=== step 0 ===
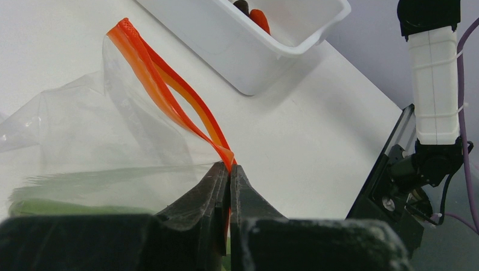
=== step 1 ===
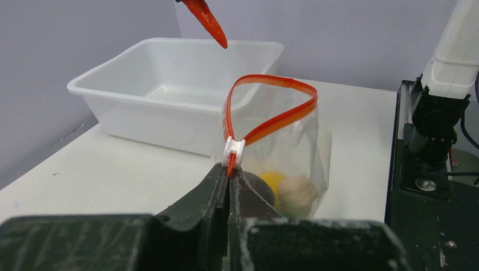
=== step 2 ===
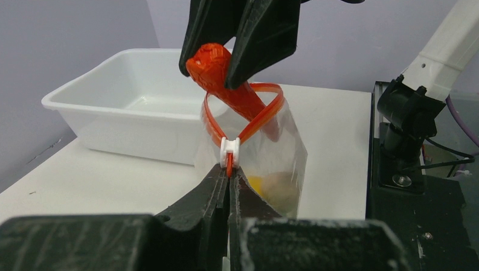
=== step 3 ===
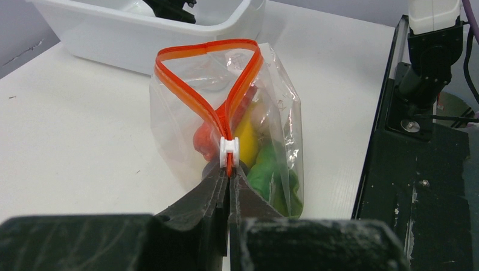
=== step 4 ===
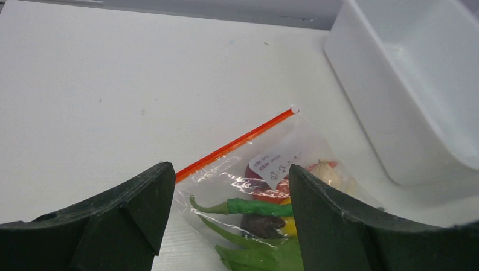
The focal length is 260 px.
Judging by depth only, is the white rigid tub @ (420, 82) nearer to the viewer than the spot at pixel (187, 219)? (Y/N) N
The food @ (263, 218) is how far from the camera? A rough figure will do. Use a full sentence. Seen from the camera, the food @ (263, 218) lies at a depth of 350 mm.
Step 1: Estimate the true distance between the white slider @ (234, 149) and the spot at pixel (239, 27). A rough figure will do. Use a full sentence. As the crow flies, the white slider @ (234, 149) to the spot at pixel (239, 27) is 789 mm.
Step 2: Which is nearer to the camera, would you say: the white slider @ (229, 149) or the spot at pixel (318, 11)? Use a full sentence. Of the spot at pixel (318, 11) and the white slider @ (229, 149), the one nearer the lens is the white slider @ (229, 149).
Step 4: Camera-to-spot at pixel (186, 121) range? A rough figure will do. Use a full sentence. The z-distance from the camera to the spot at pixel (186, 121) is 459 mm.
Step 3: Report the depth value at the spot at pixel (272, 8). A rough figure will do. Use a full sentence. The distance between the lens and the spot at pixel (272, 8) is 696 mm.
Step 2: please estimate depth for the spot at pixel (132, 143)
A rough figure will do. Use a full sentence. From where the picture was taken, the spot at pixel (132, 143) is about 539 mm away.
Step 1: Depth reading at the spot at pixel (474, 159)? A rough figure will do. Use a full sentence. From where the picture was taken, the spot at pixel (474, 159) is about 478 mm away.
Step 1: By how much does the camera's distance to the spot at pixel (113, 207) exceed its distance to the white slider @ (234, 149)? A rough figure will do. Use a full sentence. Along the depth axis, the spot at pixel (113, 207) lies beyond the white slider @ (234, 149) by 332 mm.
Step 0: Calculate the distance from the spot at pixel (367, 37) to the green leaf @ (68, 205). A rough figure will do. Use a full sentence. From the spot at pixel (367, 37) to the green leaf @ (68, 205) it is 781 mm.
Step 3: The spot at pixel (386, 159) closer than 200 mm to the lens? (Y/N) N
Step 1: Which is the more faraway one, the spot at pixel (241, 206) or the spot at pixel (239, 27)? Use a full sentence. Comparing how far the spot at pixel (241, 206) and the spot at pixel (239, 27) are from the camera, the farther is the spot at pixel (239, 27).
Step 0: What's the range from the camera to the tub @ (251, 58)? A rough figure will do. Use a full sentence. From the lens, the tub @ (251, 58) is about 423 mm away.
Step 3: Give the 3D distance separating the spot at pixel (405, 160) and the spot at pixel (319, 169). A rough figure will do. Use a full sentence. The distance of the spot at pixel (405, 160) from the spot at pixel (319, 169) is about 135 mm.
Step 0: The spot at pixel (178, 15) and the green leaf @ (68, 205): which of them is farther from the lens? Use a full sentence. Between the green leaf @ (68, 205) and the spot at pixel (178, 15), the one that lies farther from the camera is the spot at pixel (178, 15).
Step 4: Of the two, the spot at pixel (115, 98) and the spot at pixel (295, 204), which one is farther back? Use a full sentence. Of the spot at pixel (115, 98) and the spot at pixel (295, 204), the camera is farther from the spot at pixel (115, 98).
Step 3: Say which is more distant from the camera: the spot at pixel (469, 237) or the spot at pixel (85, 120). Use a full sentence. For the spot at pixel (469, 237) versus the spot at pixel (85, 120), the deeper object is the spot at pixel (85, 120).
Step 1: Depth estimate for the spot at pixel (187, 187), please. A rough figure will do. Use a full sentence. The camera's distance to the spot at pixel (187, 187) comes out to 489 mm.
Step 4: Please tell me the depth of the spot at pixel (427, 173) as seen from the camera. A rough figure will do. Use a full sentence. Looking through the camera, the spot at pixel (427, 173) is about 413 mm away.
